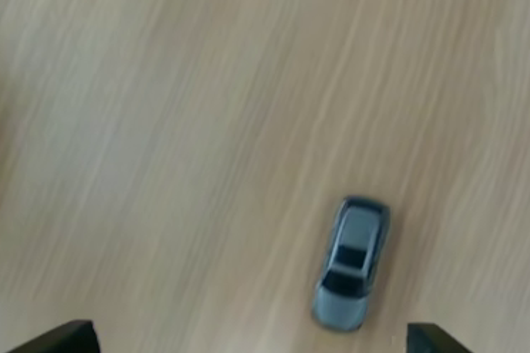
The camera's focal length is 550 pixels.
So how long's the car located at (x=364, y=219)? I need it in centimetres. Spell it out.
Answer:
seven centimetres
I'd like the distance from the camera to the car located at (x=364, y=219). I need it in centimetres. Spell it out.
Answer:
twenty-seven centimetres
Could a parallel gripper set to 6.2 centimetres close around the car located at (x=364, y=219)?
Answer:
yes
